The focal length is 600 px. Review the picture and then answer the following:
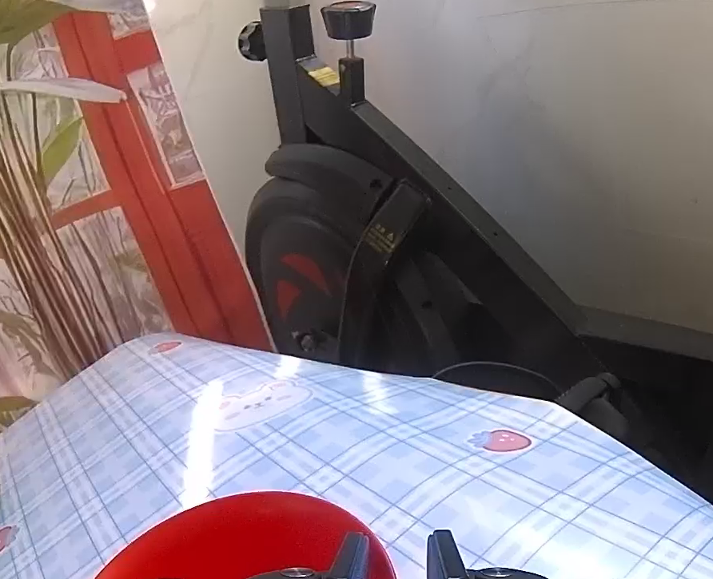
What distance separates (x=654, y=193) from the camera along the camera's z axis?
2.293ft

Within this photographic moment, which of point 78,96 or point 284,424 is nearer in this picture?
point 284,424

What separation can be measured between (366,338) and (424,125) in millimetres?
420

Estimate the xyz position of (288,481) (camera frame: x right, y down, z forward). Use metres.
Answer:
(-0.033, 0.091, 0.274)

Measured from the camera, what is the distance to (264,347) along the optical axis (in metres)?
0.749

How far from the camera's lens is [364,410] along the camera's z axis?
0.324m

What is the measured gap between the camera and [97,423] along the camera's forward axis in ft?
1.289

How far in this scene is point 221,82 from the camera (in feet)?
2.694

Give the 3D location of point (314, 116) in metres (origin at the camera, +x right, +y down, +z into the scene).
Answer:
(-0.050, -0.204, 0.683)

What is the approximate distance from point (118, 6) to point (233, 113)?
0.256 meters

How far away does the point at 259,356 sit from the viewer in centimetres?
44.6

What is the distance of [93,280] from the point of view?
63.2 centimetres

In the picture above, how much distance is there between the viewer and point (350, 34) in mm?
578

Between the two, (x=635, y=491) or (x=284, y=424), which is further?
(x=284, y=424)

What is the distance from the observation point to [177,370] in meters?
0.432

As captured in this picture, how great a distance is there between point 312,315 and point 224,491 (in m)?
0.570

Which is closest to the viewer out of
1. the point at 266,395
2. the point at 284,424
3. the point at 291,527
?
the point at 291,527

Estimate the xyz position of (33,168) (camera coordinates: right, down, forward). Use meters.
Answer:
(-0.346, -0.144, 0.572)

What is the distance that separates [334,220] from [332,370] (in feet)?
1.151

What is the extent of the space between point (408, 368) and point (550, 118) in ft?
1.310

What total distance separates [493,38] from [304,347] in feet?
1.728

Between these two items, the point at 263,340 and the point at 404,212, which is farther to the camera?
the point at 263,340

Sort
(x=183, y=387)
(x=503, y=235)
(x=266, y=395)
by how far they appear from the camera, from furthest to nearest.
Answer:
(x=503, y=235), (x=183, y=387), (x=266, y=395)
